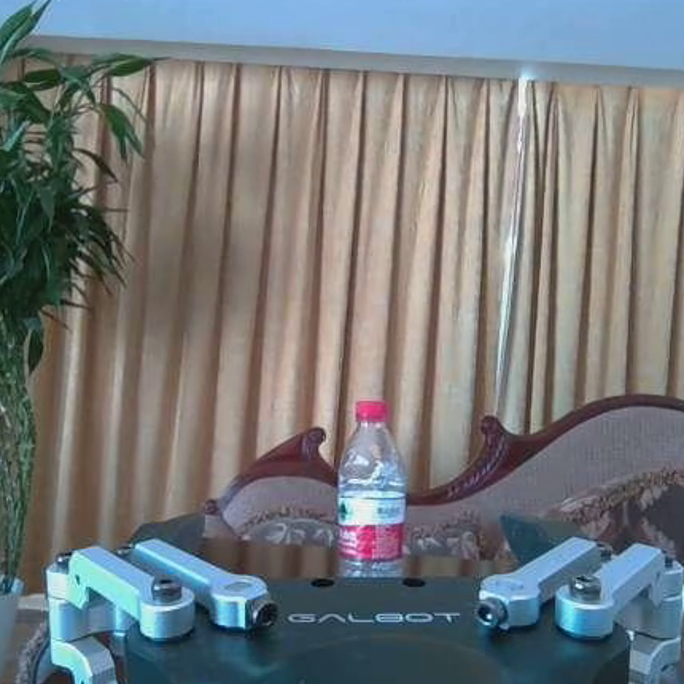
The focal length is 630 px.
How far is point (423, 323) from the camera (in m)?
2.55
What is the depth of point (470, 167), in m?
2.56
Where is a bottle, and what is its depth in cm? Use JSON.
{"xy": [369, 485], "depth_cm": 58.7}
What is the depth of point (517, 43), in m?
2.23
